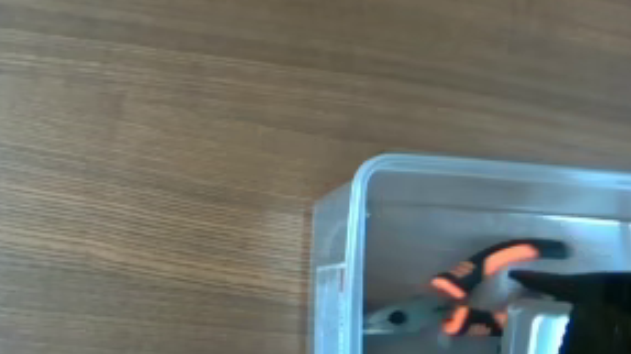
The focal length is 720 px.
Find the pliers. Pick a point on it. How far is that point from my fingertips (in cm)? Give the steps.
Where the fingertips would meet: at (223, 335), depth ≈ 9.5 cm
Pliers: at (438, 308), depth ≈ 42.5 cm
Forward = object depth - fingertip depth = 42.5 - 9.5 = 33.0 cm
Right of the fingertips ≈ 12.5 cm
Down from the fingertips ≈ 10.1 cm
Total distance = √(forward² + right² + down²) = √(33.0² + 12.5² + 10.1²) = 36.7 cm
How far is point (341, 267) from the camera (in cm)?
35.5
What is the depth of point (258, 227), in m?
0.42
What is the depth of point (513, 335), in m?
0.33
